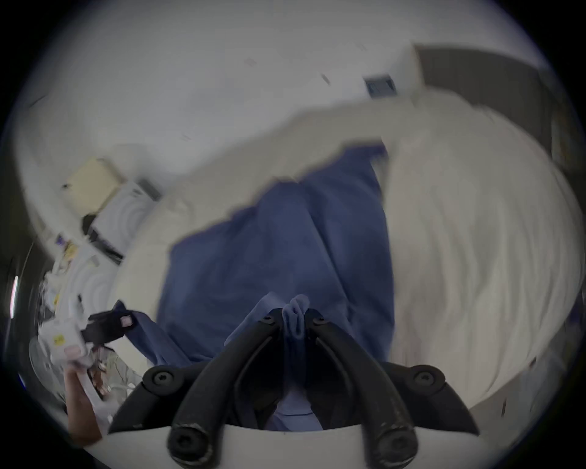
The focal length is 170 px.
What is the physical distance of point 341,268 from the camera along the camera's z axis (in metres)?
0.204

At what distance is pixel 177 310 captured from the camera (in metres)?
0.280

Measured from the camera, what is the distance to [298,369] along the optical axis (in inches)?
3.11

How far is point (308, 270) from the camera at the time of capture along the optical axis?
21.8 cm

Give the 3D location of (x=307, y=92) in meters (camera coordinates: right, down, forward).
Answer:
(0.081, -0.805, 0.764)

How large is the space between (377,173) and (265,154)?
0.419 metres

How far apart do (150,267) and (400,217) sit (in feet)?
2.257

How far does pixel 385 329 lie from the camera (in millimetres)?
144

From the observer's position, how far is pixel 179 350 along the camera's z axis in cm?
20.6

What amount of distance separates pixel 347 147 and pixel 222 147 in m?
0.966

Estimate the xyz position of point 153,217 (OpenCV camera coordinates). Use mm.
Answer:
(-815, -102, 795)

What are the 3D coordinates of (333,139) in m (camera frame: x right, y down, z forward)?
(0.118, -0.281, 0.453)

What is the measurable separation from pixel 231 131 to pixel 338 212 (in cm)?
103.2

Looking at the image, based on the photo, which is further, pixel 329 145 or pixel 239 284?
pixel 329 145

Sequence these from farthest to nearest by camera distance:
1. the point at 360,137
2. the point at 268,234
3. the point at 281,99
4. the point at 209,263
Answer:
1. the point at 281,99
2. the point at 360,137
3. the point at 209,263
4. the point at 268,234

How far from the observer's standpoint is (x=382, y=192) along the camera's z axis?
26.4 cm

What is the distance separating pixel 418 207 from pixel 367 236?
10.2 centimetres

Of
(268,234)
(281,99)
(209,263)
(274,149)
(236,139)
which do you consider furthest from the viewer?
(236,139)

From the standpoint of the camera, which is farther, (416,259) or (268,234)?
(268,234)

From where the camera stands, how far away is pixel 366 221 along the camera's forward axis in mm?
237

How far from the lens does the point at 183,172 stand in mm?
1154

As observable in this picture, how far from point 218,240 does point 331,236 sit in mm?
252
